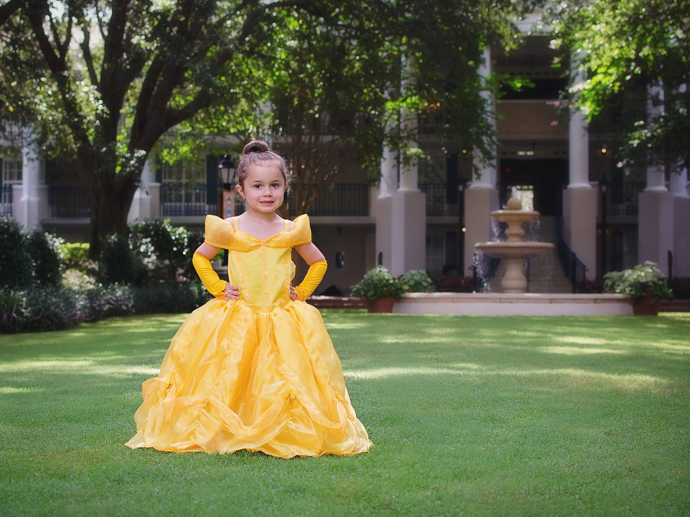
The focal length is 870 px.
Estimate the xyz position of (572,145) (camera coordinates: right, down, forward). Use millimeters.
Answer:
(7463, -3695, 28615)

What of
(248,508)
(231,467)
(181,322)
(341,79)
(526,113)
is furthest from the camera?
(526,113)

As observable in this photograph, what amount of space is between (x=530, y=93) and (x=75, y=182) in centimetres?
1869

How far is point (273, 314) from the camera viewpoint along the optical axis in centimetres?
494

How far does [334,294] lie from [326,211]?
551cm

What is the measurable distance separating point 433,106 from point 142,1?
28.1 ft

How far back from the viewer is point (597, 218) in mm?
32005

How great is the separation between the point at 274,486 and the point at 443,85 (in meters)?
17.8

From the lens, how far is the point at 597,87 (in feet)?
70.8

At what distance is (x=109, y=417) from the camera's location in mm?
5745

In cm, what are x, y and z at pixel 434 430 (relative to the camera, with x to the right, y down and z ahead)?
(55, 106, 537)

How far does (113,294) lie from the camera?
1908 cm

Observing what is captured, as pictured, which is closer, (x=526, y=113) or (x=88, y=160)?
(x=88, y=160)

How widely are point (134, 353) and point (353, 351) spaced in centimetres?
269

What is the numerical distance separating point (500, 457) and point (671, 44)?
762 inches

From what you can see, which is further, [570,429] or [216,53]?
[216,53]

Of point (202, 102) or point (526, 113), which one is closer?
point (202, 102)

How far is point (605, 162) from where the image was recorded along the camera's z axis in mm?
33162

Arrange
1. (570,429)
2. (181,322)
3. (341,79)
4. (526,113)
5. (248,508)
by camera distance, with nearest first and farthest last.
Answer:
(248,508), (570,429), (181,322), (341,79), (526,113)

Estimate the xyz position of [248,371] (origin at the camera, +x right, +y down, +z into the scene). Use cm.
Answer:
(-54, 63, 479)

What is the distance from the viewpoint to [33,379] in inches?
311

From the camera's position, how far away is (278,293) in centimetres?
502

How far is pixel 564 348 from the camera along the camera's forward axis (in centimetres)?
1108
